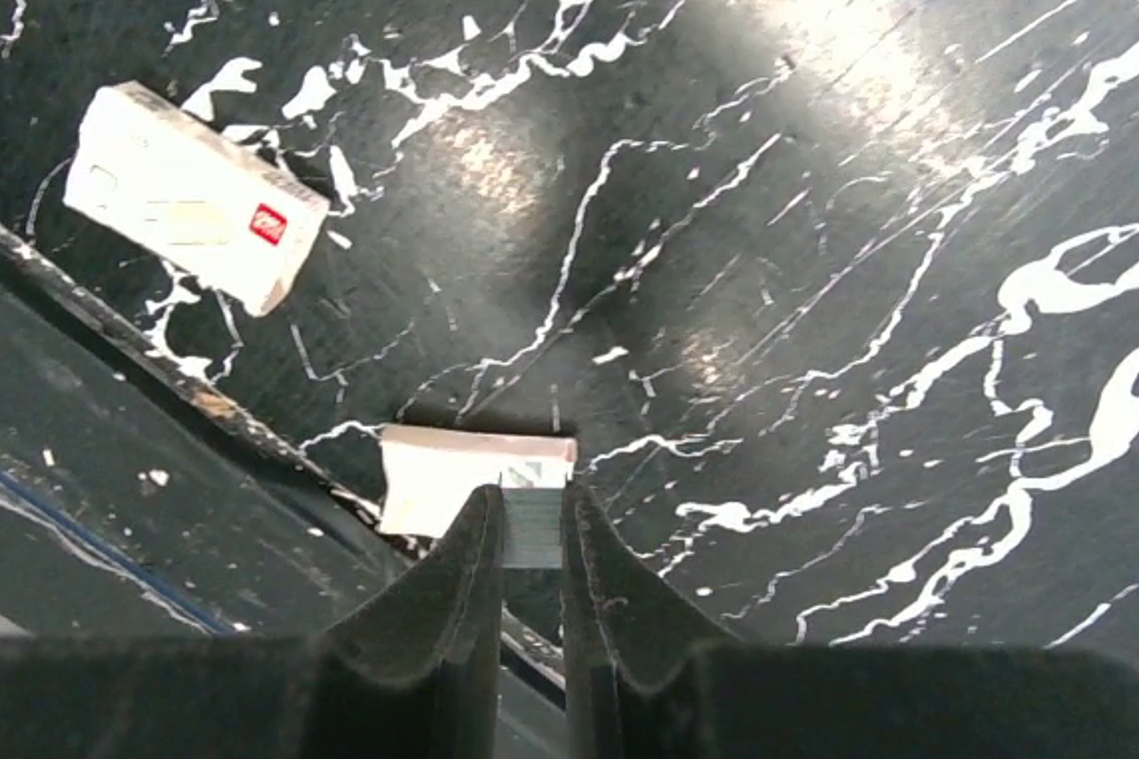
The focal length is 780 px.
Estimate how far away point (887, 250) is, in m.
0.192
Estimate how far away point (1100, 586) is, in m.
0.232
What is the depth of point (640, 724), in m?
0.046
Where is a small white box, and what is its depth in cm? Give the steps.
Location: (154, 176)
Edge pixels: (157, 251), (223, 140)
Apparent span = √((223 - 157)² + (251 - 140)²) = 129 px
Real span ≈ 3.1 cm
Depth = focal length × real span / apparent span = 780 × 3.1 / 129 = 18.7 cm
